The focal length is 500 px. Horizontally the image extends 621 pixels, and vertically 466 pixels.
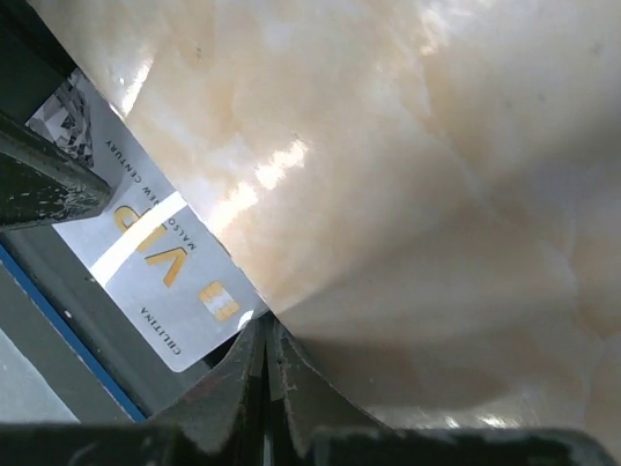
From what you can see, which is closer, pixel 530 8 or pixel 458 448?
pixel 458 448

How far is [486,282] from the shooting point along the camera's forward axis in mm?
87

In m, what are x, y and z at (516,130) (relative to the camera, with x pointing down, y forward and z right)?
(-0.014, 0.072, 0.029)

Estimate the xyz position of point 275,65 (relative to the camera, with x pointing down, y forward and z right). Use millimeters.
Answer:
(-29, 87, -6)

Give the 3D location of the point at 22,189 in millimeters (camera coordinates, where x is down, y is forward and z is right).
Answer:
(-10, 113, -67)

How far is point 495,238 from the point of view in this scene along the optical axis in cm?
8.2

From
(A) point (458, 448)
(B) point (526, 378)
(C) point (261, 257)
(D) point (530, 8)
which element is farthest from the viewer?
(C) point (261, 257)

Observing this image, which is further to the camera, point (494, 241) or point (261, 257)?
point (261, 257)

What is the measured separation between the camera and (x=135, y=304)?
14.6 centimetres

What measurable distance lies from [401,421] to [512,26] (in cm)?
8.6

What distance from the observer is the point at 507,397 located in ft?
0.32

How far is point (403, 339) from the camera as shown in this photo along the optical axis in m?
0.10

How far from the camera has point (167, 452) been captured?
31 mm

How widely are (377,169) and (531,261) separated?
0.03m

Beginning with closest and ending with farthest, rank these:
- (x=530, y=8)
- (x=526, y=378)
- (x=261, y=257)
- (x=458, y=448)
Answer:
(x=458, y=448), (x=530, y=8), (x=526, y=378), (x=261, y=257)

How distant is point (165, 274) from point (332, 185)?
0.07m

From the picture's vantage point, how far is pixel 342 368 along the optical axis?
0.385 feet

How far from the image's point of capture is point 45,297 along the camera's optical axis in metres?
0.18

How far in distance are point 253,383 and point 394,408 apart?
4.0 centimetres

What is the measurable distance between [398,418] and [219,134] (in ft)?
0.25

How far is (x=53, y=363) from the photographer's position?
7.98 inches

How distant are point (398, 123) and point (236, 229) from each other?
4.7cm

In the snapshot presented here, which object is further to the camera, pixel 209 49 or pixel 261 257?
pixel 261 257
